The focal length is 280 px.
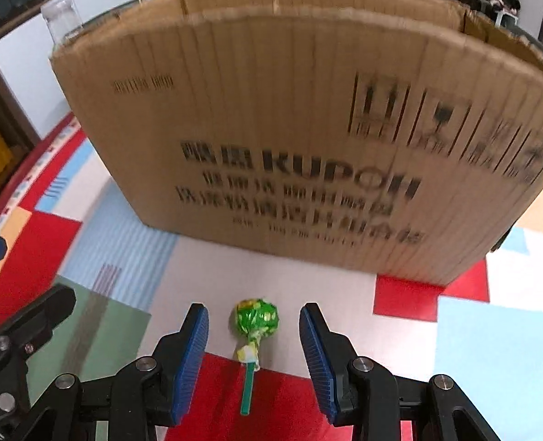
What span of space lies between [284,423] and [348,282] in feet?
0.32

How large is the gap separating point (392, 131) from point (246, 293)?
0.439 feet

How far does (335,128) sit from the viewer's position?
0.306 ft

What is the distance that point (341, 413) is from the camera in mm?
63

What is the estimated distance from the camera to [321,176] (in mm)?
115

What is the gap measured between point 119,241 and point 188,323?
0.14 metres

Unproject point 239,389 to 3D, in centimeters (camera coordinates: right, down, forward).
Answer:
(-1.8, 9.9, 14.4)

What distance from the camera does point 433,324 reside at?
6.12 inches

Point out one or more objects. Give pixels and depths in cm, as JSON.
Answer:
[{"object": "brown cardboard box", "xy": [308, 138], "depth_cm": 10.0}, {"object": "green-wrapped lollipop", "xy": [254, 323], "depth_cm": 14.7}]

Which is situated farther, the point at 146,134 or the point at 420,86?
the point at 146,134

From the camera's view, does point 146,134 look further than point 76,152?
No

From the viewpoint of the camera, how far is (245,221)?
0.16 metres

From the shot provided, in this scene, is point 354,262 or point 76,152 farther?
point 76,152

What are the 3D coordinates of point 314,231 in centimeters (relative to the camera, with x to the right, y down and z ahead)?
(2.3, 0.6, 15.1)

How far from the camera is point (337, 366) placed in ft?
0.25

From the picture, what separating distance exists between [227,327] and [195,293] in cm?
3.3

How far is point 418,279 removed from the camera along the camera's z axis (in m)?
0.17

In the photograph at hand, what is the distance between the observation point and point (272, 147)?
0.356 ft
